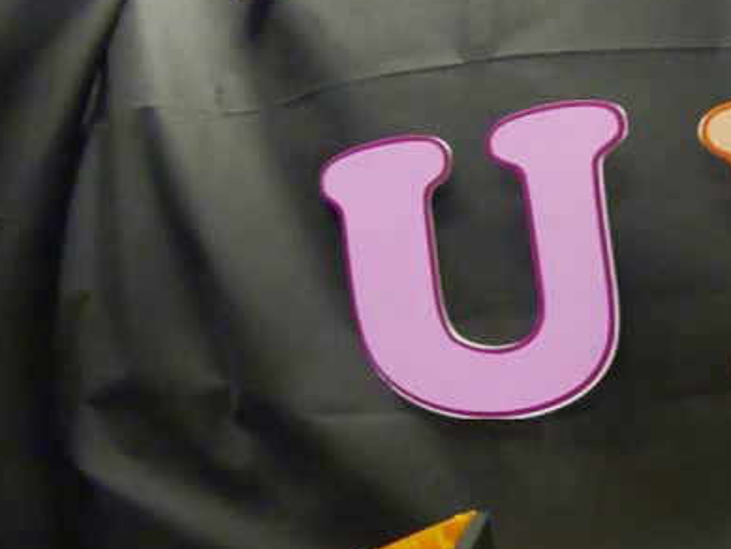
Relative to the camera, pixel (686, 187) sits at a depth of forty-eight centimetres.
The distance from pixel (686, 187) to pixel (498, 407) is twenty-nine centimetres.
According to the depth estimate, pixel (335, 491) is sixty-three centimetres from the camera.
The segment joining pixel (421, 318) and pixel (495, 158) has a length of nineteen centimetres.
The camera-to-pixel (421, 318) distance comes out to fifty-eight centimetres.
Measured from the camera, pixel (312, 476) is sixty-four centimetres away.
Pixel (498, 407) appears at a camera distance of fifty-five centimetres.
